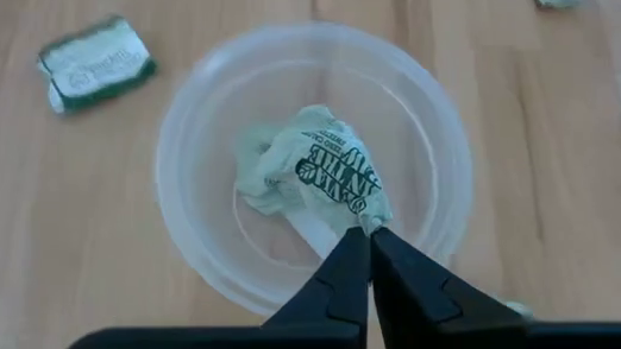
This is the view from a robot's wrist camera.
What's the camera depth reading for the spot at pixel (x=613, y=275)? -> 0.184 m.
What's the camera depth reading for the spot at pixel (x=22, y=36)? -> 0.185 m.
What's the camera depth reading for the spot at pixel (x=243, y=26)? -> 0.200 m.
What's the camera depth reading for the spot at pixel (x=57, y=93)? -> 0.174 m.
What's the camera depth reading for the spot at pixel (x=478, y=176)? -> 0.191 m.
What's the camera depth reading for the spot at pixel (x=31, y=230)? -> 0.161 m.
